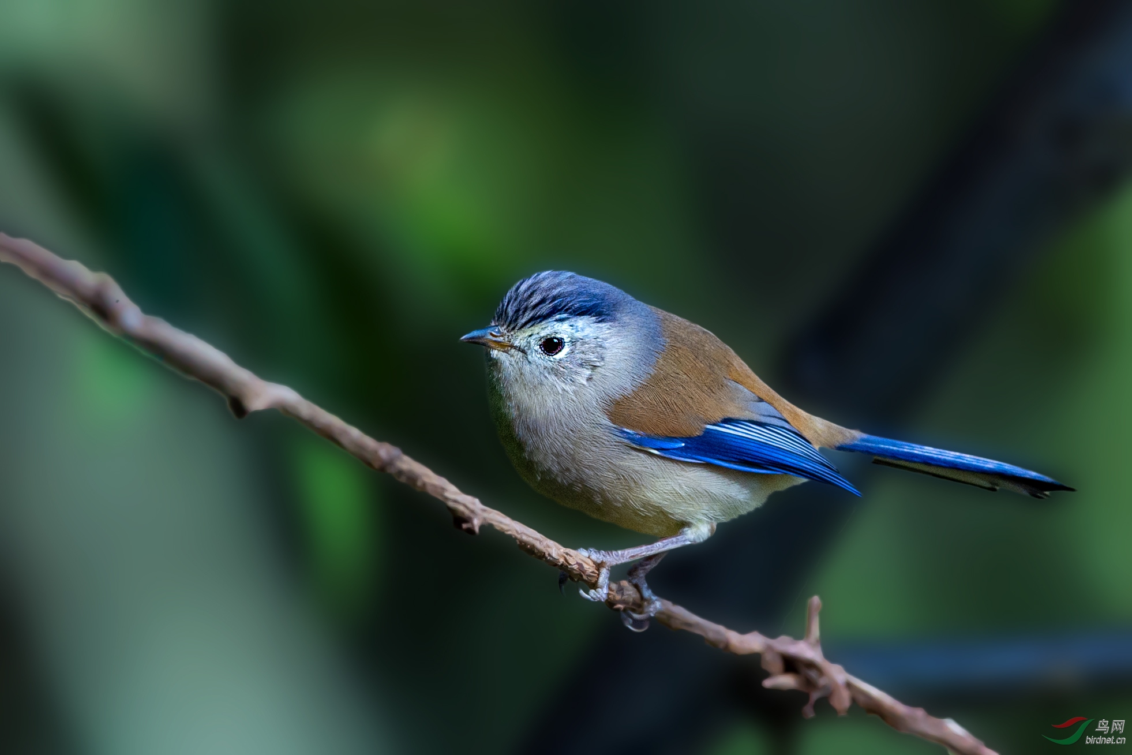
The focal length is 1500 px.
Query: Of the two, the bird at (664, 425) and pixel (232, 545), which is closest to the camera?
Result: The bird at (664, 425) is in front.
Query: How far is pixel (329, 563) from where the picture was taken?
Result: The camera is 41.6cm from pixel (329, 563).
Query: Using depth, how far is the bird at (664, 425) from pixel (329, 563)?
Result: I get 13.4cm.
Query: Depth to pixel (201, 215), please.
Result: 40.7cm, roughly.
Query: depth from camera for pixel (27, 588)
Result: That's 39.7cm.
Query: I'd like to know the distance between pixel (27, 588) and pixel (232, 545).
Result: It's about 5.7cm.
